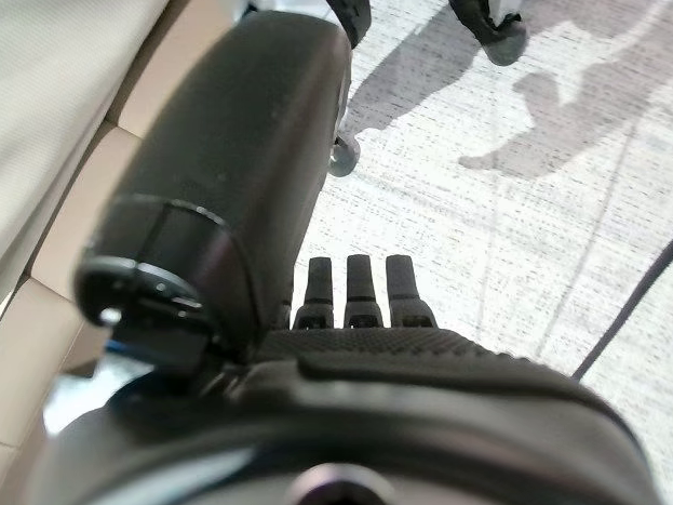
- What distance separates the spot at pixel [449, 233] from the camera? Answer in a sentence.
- The z-distance from the camera to the spot at pixel [449, 233] is 587 mm.
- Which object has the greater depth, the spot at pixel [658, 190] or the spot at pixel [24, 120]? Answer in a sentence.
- Between the spot at pixel [24, 120] and the spot at pixel [658, 190], the one that lies farther from the camera is the spot at pixel [658, 190].
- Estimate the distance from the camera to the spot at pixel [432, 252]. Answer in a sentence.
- The estimated depth of the spot at pixel [432, 252] from the camera is 588 mm.
